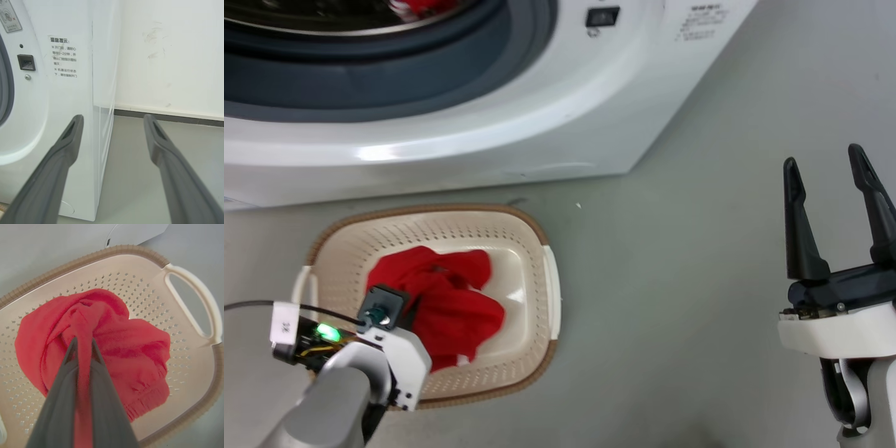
Prompt: Going by depth from the camera, is the surface at 218,259 the nearer one relative to the basket floor at pixel 152,302? Answer in JSON.
Response: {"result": false}

Prompt: How far apart are the surface at 223,238 and the basket floor at pixel 152,302 in real space, point to point, in centimetres? Answer in JSON.
Response: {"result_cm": 28.7}

Prompt: What is the distance between the camera and the surface at 191,239, in centimetres? Answer in JSON.
Response: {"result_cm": 39.6}

Prompt: How far into the scene is the surface at 222,265, counting from the camera, in centimetres? Answer in JSON.
Response: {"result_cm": 39.2}

Prompt: depth from camera for the surface at 223,238
Give it in centimetres. Answer in JSON.
Response: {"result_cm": 40.3}

Prompt: Find the depth of the surface at 171,381. Give it in centimetres. Answer in JSON.
Response: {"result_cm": 27.9}

Prompt: Estimate the camera's range to the surface at 156,310. Give it in centimetres. Answer in JSON.
Response: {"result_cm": 30.7}

Prompt: From the camera, how far is the surface at 140,267, in centimetres? Answer in JSON.
Response: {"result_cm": 24.8}

